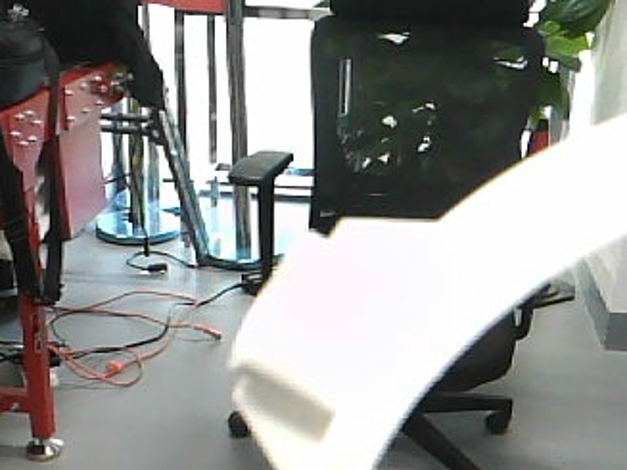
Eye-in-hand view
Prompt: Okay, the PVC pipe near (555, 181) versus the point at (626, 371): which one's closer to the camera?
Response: The PVC pipe near (555, 181).

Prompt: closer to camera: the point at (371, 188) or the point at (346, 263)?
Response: The point at (346, 263).

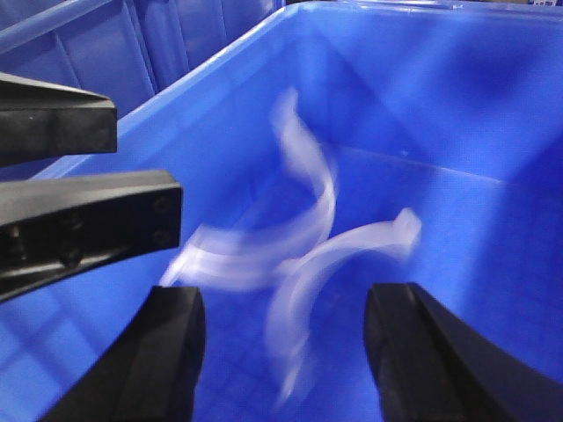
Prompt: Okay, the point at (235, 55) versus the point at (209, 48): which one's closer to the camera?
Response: The point at (235, 55).

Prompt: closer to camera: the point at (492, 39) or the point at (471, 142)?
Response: The point at (492, 39).

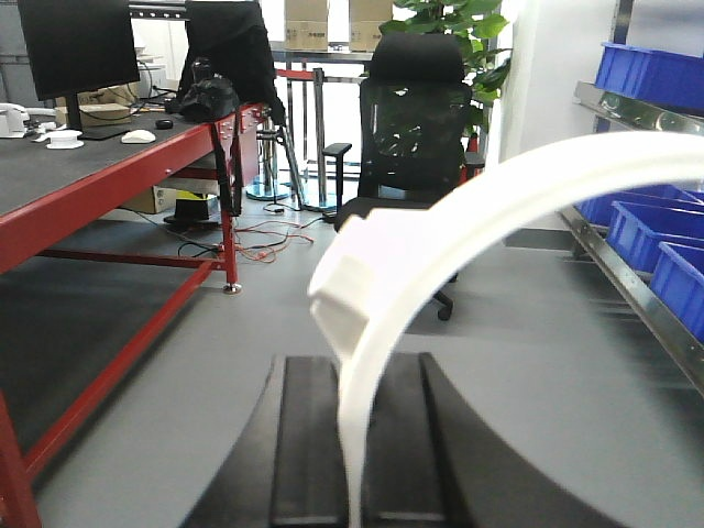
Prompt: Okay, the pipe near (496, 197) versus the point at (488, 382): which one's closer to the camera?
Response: The pipe near (496, 197).

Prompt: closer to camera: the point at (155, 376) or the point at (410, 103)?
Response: The point at (155, 376).

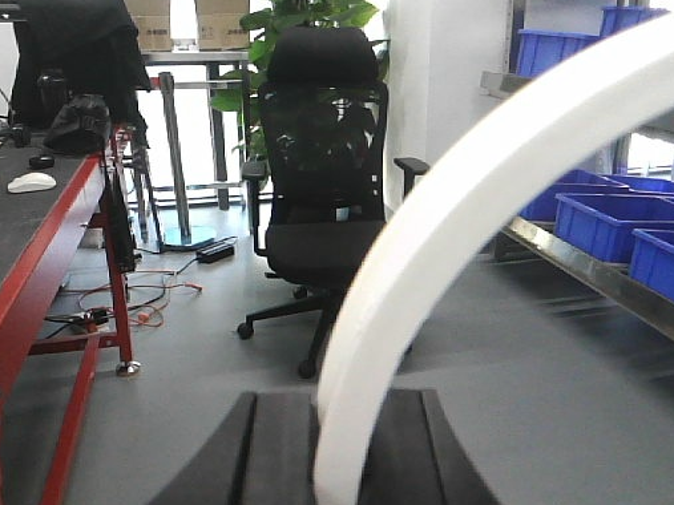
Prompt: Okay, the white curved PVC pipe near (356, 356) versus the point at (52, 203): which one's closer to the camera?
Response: The white curved PVC pipe near (356, 356).

